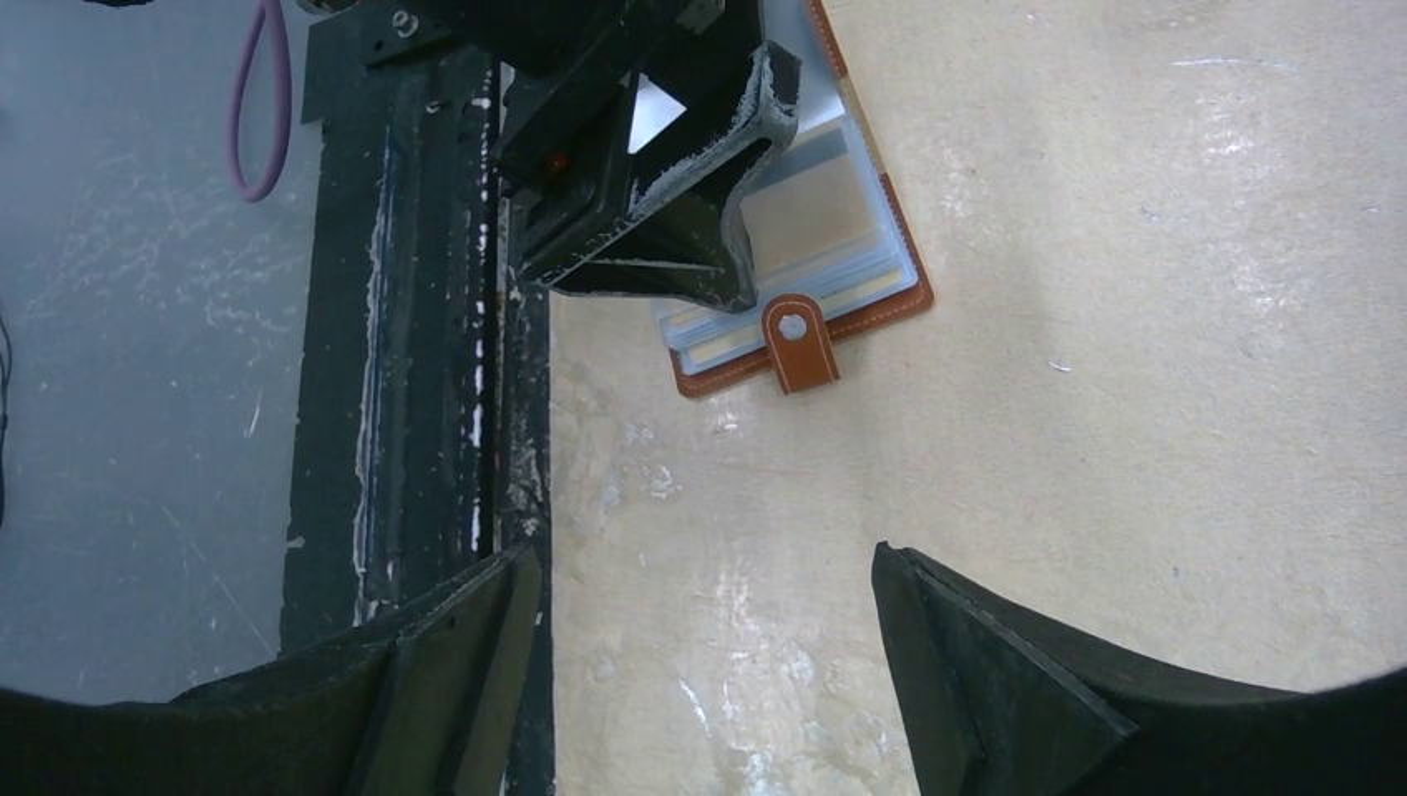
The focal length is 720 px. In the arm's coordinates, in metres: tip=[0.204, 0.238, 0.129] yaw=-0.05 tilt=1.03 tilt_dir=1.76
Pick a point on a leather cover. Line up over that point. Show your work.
Leather cover: at (906, 302)
Spot straight below the gripper: (831, 587)
Offset right in the image ≈ 0.034 m
Offset up in the image ≈ 0.101 m
Image right, in the arm's axes = (cos(yaw), sin(yaw)) = (cos(-0.05), sin(-0.05)) = (0.999, -0.050)
Image up, in the arm's axes = (-sin(yaw), cos(yaw)) = (0.050, 0.999)
Move = offset right × image right + offset up × image up = 0.034 × (0.999, -0.050) + 0.101 × (0.050, 0.999) = (0.039, 0.099) m
New position = tip + move = (0.204, 0.238) + (0.039, 0.099) = (0.243, 0.337) m
Distance to move = √(0.039² + 0.099²) = 0.106 m
Lined up already (within 0.02 m)? 0.106 ≥ 0.02, so no
